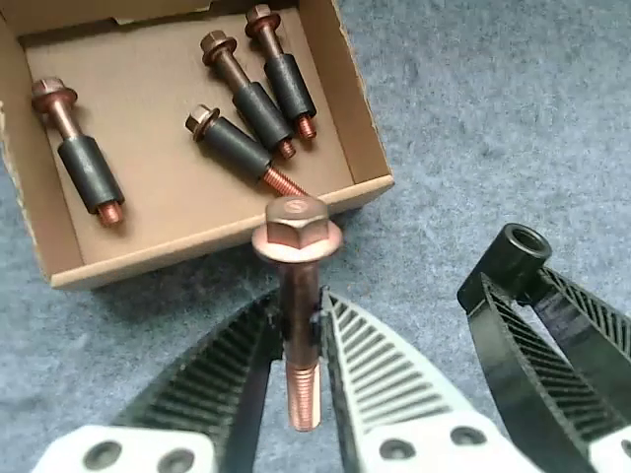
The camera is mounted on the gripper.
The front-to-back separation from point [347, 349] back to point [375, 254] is 6 inches.
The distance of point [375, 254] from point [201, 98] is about 5 inches.
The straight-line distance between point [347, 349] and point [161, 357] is 6 inches.
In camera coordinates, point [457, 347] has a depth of 10 inches.
